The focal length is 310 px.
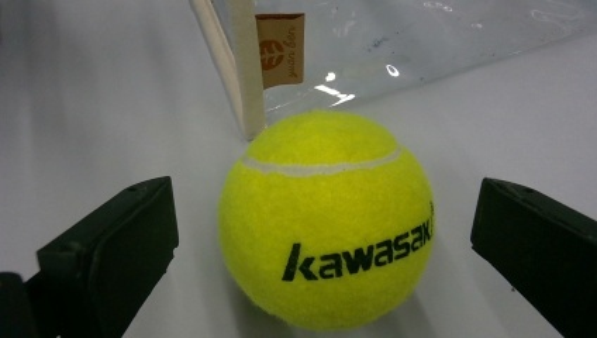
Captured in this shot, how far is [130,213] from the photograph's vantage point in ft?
0.218

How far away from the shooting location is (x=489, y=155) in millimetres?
146

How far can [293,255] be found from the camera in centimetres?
6.9

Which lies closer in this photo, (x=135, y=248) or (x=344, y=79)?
(x=135, y=248)

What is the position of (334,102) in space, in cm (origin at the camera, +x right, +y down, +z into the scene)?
(1.9, -3.5, 16.0)

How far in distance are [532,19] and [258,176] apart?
211 millimetres

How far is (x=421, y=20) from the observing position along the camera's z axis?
7.25 inches

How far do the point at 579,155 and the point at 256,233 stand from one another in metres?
0.162

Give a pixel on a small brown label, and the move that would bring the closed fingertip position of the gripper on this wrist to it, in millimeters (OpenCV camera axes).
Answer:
(280,49), offset (-15, -52, 4)

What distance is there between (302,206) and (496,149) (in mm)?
123

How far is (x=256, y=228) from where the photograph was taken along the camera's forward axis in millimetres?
76

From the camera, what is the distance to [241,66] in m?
0.114

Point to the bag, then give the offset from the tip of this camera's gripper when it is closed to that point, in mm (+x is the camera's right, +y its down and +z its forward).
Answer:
(423, 49), offset (63, -74, 62)

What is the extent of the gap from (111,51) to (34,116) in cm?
5.4

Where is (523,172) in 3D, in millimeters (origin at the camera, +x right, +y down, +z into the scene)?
(105, 2, 142)

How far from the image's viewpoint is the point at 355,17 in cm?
18.6

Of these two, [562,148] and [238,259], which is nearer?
[238,259]

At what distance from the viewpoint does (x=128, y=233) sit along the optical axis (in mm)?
65

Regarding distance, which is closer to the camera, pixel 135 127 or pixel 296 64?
pixel 296 64
